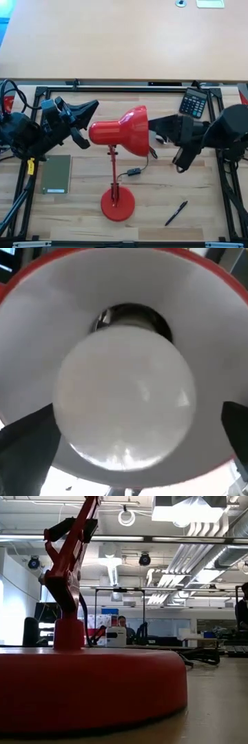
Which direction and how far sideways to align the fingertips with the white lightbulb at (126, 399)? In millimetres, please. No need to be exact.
Left: 9mm

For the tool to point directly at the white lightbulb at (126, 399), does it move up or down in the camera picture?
Up

